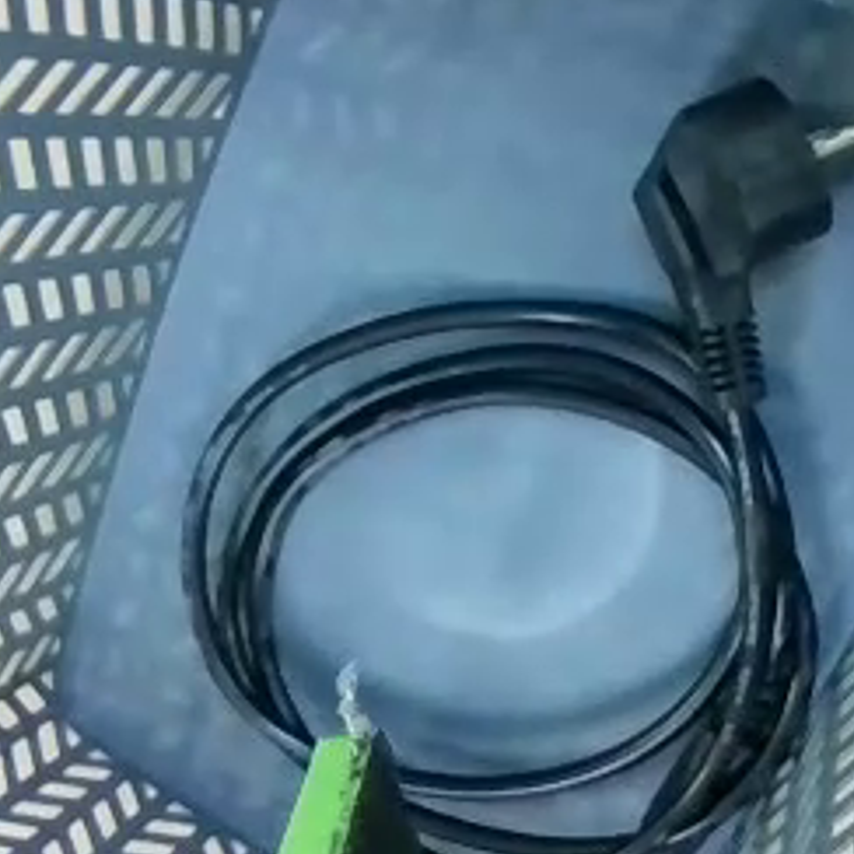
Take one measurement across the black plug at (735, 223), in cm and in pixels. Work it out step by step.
True span ≈ 3.4 cm
Edge pixels: (643, 181), (789, 249)
Span in pixels = √((789 − 643)² + (249 − 181)²) = 161 px
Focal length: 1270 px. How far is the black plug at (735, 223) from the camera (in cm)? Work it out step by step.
Distance = focal length × true span ÷ span in pixels = 1270 × 3.4 ÷ 161 = 26.8 cm
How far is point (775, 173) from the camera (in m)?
0.251
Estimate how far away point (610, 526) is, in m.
0.317
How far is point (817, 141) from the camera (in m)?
0.272
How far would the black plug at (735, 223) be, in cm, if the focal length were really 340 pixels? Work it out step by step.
Distance = focal length × true span ÷ span in pixels = 340 × 3.4 ÷ 161 = 7.2 cm
